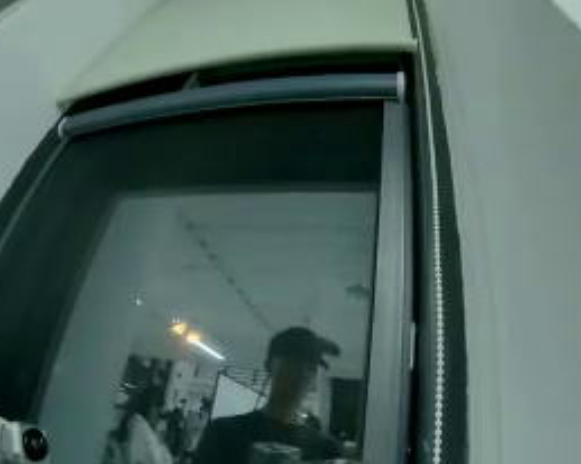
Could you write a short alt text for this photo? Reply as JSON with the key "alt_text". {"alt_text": "A dark window with a rolled-up blind at the top, its glass reflecting a person in a cap and a lit room."}
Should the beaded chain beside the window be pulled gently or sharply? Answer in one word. Gently
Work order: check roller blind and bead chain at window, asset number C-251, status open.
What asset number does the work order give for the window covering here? The asset number is C-251.
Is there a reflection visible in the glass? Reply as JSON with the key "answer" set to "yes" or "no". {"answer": "yes"}
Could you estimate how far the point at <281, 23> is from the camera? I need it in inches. Somewhere near 26.2 inches.
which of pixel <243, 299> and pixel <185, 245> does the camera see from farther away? Probably pixel <185, 245>.
